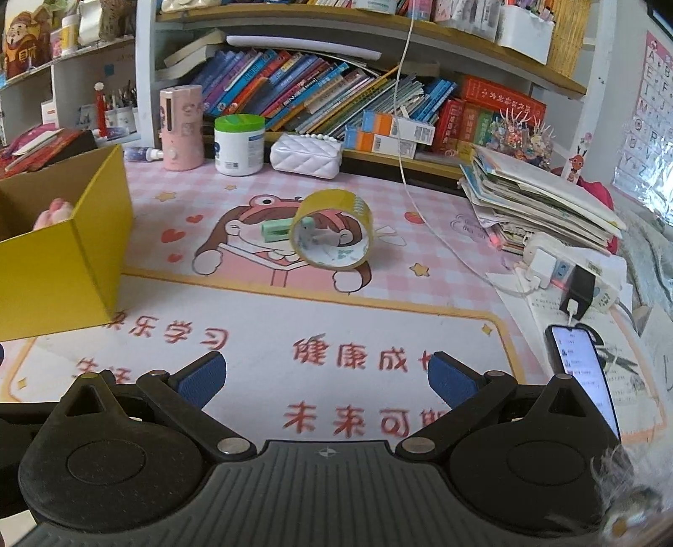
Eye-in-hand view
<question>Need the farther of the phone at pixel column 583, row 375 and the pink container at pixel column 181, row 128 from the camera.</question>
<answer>the pink container</answer>
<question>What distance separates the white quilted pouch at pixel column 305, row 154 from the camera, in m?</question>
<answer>0.505 metres</answer>
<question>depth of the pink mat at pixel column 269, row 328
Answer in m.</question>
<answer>0.280 metres</answer>
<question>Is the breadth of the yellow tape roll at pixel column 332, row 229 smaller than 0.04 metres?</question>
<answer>no</answer>
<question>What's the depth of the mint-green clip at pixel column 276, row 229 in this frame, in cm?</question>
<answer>37.0 centimetres</answer>
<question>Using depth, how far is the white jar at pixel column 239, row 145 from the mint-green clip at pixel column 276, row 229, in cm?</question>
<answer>21.7 centimetres</answer>
